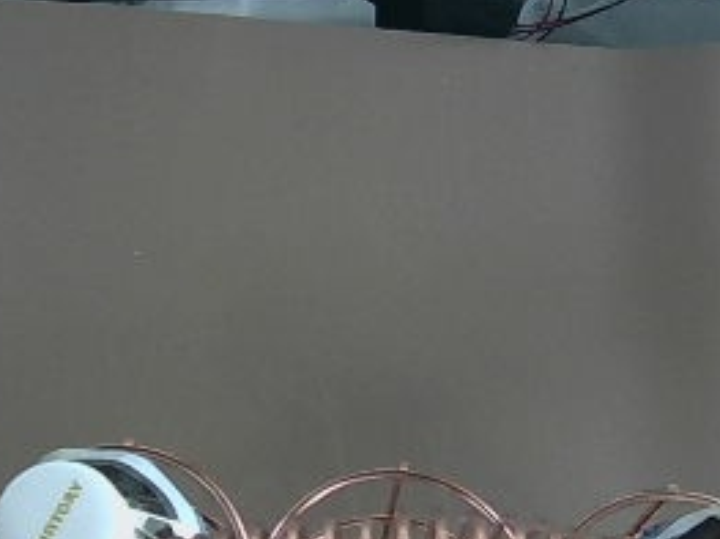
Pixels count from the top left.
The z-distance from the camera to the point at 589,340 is 54.7 cm.
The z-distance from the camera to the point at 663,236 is 57.1 cm.
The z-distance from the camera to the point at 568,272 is 56.0 cm.
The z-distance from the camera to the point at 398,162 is 58.1 cm.
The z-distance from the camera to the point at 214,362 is 53.4 cm.
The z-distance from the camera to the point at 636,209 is 57.6 cm.
